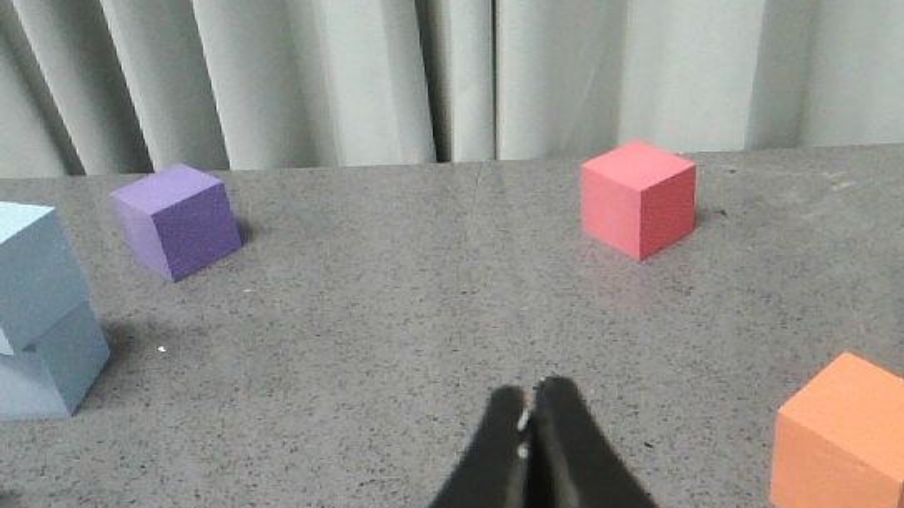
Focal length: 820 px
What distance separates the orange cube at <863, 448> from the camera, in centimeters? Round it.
approximately 36 cm
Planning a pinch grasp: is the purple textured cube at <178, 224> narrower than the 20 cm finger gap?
yes
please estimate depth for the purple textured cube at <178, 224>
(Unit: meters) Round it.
approximately 0.61 m
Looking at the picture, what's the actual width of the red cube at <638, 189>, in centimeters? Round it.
approximately 8 cm
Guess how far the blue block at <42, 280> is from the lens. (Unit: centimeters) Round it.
approximately 47 cm
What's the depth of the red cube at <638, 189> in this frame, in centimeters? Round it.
approximately 58 cm
